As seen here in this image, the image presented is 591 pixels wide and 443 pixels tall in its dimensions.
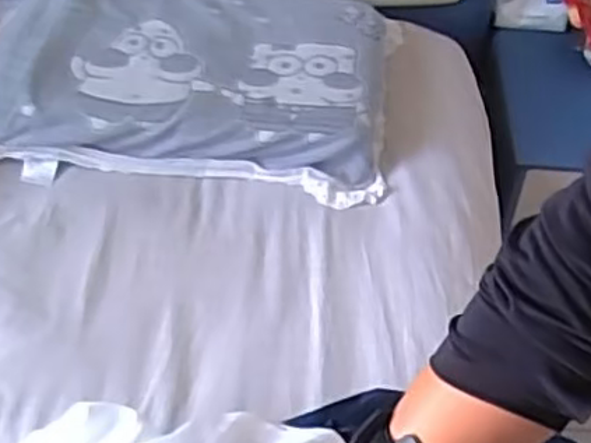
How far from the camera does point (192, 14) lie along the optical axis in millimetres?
1216

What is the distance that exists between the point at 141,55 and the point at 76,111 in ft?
0.424

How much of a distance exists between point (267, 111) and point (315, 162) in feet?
0.293

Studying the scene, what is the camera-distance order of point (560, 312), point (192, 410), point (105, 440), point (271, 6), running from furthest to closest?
point (271, 6) > point (192, 410) > point (105, 440) > point (560, 312)

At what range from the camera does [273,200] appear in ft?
3.543

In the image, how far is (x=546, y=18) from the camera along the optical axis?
136.9 cm

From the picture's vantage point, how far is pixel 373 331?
37.79 inches

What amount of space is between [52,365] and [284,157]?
36.5 cm

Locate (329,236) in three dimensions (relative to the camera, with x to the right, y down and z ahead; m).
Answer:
(0.042, 0.018, 1.047)

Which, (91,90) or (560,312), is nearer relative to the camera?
(560,312)

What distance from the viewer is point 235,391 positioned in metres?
0.903

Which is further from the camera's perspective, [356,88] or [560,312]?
[356,88]

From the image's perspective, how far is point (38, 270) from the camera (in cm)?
100.8

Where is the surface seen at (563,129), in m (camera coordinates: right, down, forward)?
(0.405, -0.138, 1.249)

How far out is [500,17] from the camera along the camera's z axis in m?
1.392

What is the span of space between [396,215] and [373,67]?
0.762 ft

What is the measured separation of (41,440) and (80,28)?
1.955 feet

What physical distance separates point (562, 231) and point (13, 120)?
2.831ft

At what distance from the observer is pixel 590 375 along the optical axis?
355 mm

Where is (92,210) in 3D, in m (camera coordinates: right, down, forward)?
(-0.249, -0.015, 1.089)

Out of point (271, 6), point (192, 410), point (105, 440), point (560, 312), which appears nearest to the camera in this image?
point (560, 312)

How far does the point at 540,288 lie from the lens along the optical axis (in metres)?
0.351

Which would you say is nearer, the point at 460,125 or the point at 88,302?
the point at 88,302
